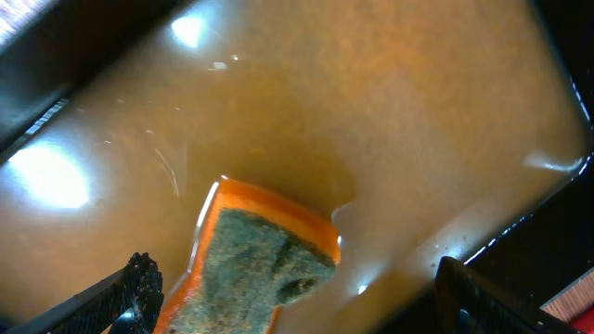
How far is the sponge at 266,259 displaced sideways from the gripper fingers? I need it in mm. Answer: left by 10 mm
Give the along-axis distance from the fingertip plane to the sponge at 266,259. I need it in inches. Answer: 0.5 in
